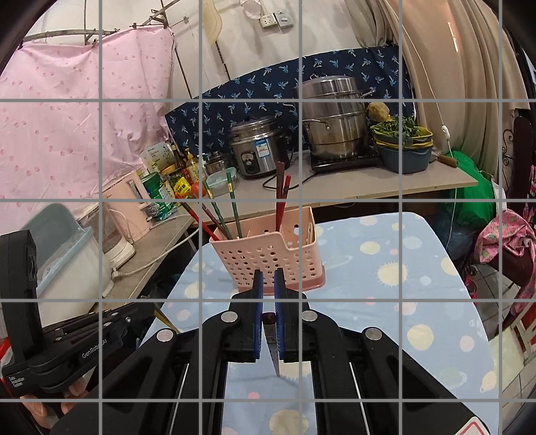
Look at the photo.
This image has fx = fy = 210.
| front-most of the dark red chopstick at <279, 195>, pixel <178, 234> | dark red chopstick at <279, 195> |
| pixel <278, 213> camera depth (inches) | 14.2 |
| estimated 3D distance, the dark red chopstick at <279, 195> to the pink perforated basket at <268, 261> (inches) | 4.6 |
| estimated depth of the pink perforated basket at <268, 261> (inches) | 14.2 |
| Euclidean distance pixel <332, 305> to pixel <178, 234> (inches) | 20.5 |
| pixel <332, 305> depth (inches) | 13.2 |
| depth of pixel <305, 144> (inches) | 44.2 |
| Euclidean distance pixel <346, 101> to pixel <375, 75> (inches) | 17.6 |
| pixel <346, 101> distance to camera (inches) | 23.8 |
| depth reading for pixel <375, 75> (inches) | 29.6 |
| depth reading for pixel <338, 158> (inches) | 29.1 |
